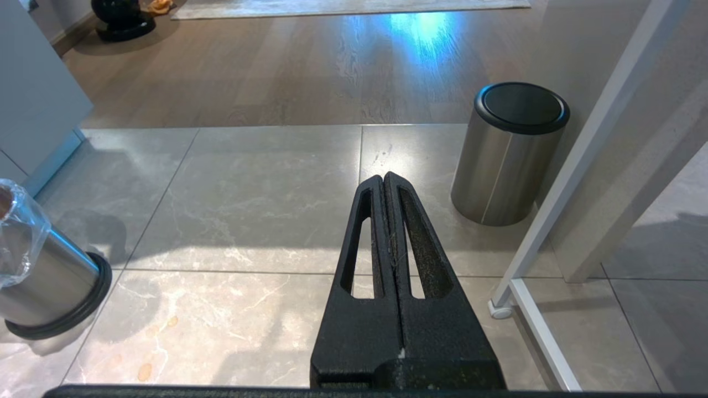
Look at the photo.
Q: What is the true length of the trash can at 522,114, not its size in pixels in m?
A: around 0.359 metres
